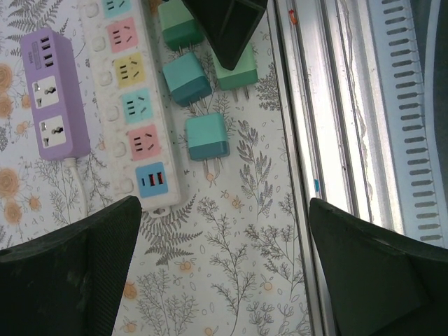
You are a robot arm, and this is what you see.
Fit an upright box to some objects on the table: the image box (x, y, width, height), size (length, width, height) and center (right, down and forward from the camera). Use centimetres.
- purple power strip: [20, 28, 70, 132]; [15.9, 5.4, 3.1]; [-20.8, -8.8, 34.0] cm

